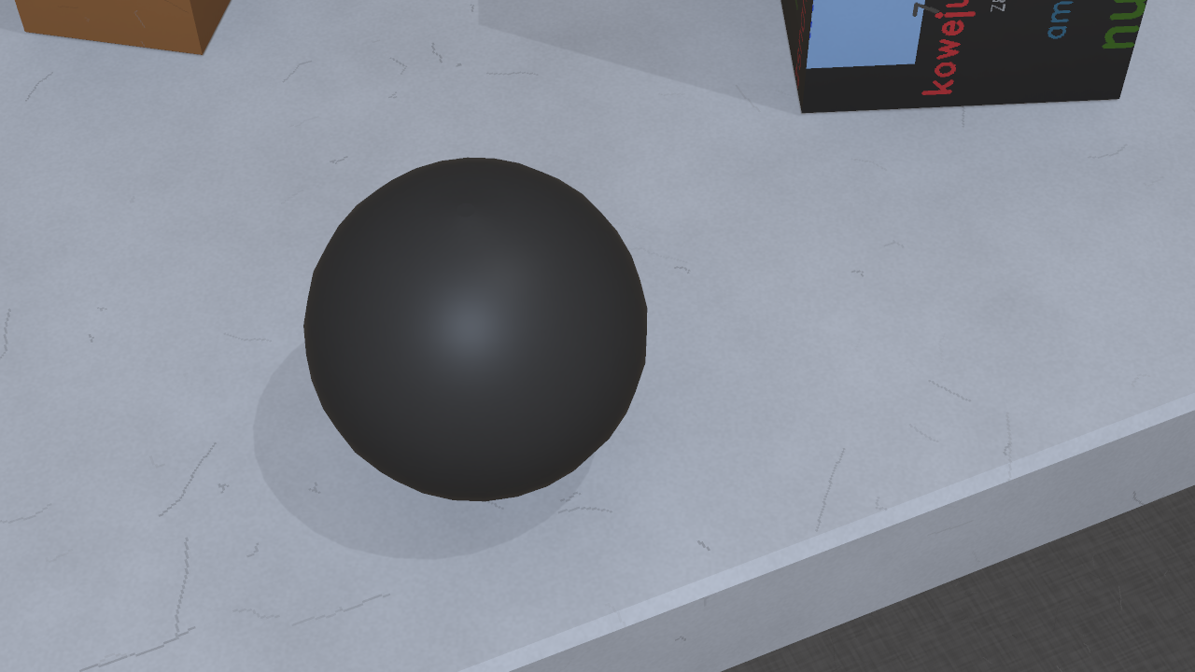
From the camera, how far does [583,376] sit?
0.261 metres

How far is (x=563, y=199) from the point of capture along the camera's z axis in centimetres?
26.9

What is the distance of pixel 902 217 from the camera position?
332mm

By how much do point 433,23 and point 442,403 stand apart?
134mm

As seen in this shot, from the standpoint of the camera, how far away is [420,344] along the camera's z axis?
0.836 feet

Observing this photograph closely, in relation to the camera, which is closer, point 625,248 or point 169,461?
point 625,248

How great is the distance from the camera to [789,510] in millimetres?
290

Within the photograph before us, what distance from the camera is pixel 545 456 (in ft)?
0.872

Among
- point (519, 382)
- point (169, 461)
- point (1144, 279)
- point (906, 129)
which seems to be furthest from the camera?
point (906, 129)

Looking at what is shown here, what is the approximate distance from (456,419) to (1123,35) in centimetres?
15.8

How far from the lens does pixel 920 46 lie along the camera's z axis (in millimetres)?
337

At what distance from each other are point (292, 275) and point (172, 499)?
0.166 feet

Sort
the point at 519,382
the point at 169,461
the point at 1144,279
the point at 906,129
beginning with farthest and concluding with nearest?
the point at 906,129, the point at 1144,279, the point at 169,461, the point at 519,382

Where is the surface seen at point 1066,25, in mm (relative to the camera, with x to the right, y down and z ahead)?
(87, -58, 335)

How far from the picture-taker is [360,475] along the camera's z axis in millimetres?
295

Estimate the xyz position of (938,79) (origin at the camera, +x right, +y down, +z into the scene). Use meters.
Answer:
(0.065, -0.049, 0.344)

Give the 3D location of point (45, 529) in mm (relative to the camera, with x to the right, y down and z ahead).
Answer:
(-88, 31, 289)

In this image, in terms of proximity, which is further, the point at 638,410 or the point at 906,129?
the point at 906,129

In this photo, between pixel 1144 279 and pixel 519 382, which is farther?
pixel 1144 279

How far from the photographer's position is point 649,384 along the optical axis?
12.09 inches

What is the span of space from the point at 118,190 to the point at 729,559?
0.138 meters

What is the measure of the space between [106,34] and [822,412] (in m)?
0.166

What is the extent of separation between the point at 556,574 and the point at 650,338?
51 millimetres
